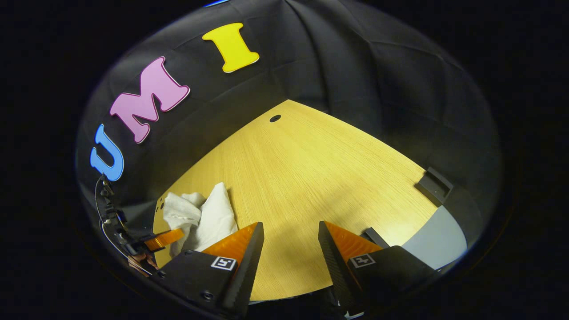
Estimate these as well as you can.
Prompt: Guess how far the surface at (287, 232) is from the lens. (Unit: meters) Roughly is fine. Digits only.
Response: 0.26

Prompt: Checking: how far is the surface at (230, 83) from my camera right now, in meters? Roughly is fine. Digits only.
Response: 0.52

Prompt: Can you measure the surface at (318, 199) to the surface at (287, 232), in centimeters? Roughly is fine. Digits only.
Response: 10

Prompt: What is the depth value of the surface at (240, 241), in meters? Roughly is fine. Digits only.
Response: 0.10

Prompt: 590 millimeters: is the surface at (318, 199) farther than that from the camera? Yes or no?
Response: no

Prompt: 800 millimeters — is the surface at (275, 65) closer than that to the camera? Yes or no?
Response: yes

